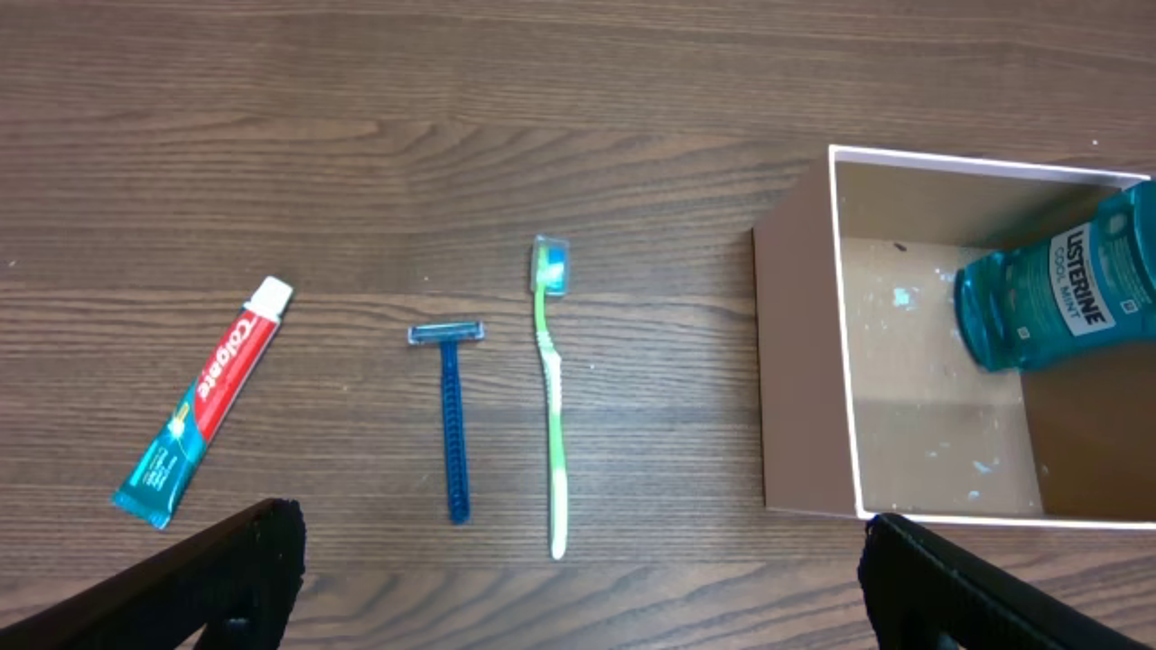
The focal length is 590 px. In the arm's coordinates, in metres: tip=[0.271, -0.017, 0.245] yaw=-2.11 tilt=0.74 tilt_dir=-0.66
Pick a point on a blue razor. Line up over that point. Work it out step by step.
Blue razor: pixel (443, 333)
Spot straight below the gripper: (527, 506)
Gap right in the image ≈ -0.052 m
Gap up in the image ≈ 0.096 m
Image right, in the arm's axes = (cos(yaw), sin(yaw)) = (cos(-2.11), sin(-2.11)) = (-0.513, -0.858)
Image up, in the arm's axes = (-sin(yaw), cos(yaw)) = (0.858, -0.513)
Move = gap right × image right + gap up × image up = -0.052 × (-0.513, -0.858) + 0.096 × (0.858, -0.513) = (0.109, -0.005) m
New position = tip + move = (0.271, -0.017) + (0.109, -0.005) = (0.380, -0.022) m
Distance to move = √(0.109² + (-0.005)²) = 0.109 m
Lined up before moving (within 0.02 m)? 0.109 ≥ 0.02, so no
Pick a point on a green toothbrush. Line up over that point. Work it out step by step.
Green toothbrush: pixel (551, 250)
Spot straight below the gripper: (527, 506)
Gap right in the image ≈ 0.009 m
Gap up in the image ≈ 0.154 m
Image right, in the arm's axes = (cos(yaw), sin(yaw)) = (cos(-2.11), sin(-2.11)) = (-0.513, -0.858)
Image up, in the arm's axes = (-sin(yaw), cos(yaw)) = (0.858, -0.513)
Move = gap right × image right + gap up × image up = 0.009 × (-0.513, -0.858) + 0.154 × (0.858, -0.513) = (0.128, -0.087) m
New position = tip + move = (0.271, -0.017) + (0.128, -0.087) = (0.399, -0.104) m
Distance to move = √(0.128² + (-0.087)²) = 0.155 m
Lined up before moving (within 0.02 m)? 0.155 ≥ 0.02, so no
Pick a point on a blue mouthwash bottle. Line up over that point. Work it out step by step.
Blue mouthwash bottle: pixel (1053, 297)
Spot straight below the gripper: (527, 506)
Gap right in the image ≈ 0.289 m
Gap up in the image ≈ 0.116 m
Image right, in the arm's axes = (cos(yaw), sin(yaw)) = (cos(-2.11), sin(-2.11)) = (-0.513, -0.858)
Image up, in the arm's axes = (-sin(yaw), cos(yaw)) = (0.858, -0.513)
Move = gap right × image right + gap up × image up = 0.289 × (-0.513, -0.858) + 0.116 × (0.858, -0.513) = (-0.049, -0.307) m
New position = tip + move = (0.271, -0.017) + (-0.049, -0.307) = (0.222, -0.324) m
Distance to move = √((-0.049)² + (-0.307)²) = 0.311 m
Lined up before moving (within 0.02 m)? 0.311 ≥ 0.02, so no
